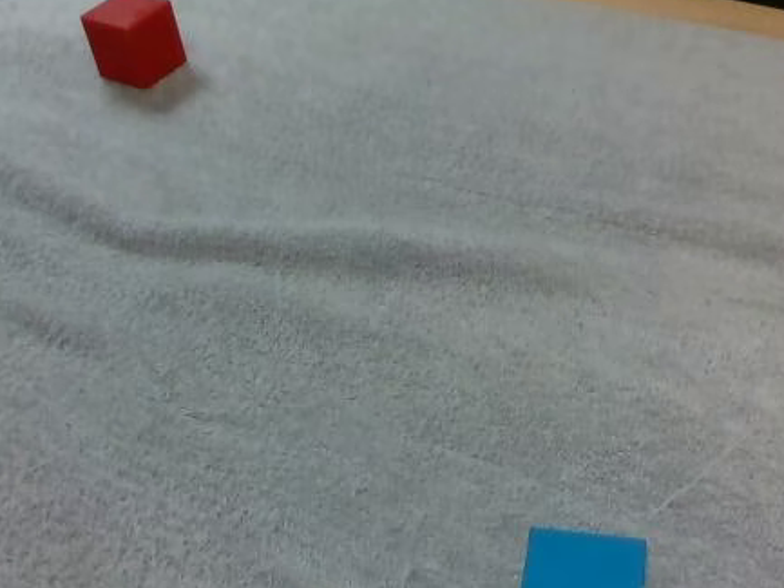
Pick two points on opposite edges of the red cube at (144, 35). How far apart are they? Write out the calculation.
Physical size ≈ 5.2 cm
Opposite edges: (93, 54), (177, 24)
Apparent size = sqrt((177 - 93)^2 + (54 - 24)^2) = 89 px
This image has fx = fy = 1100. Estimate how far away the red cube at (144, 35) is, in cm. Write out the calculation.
Distance from the camera = focal length * physical size / apparent size = 1100 * 5.2 / 89 = 64.3 cm
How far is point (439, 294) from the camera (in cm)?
51.0
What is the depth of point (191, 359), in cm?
49.4
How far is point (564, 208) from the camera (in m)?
0.54
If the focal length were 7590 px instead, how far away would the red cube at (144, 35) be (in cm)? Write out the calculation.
Distance from the camera = focal length * physical size / apparent size = 7590 * 5.2 / 89 = 443.5 cm
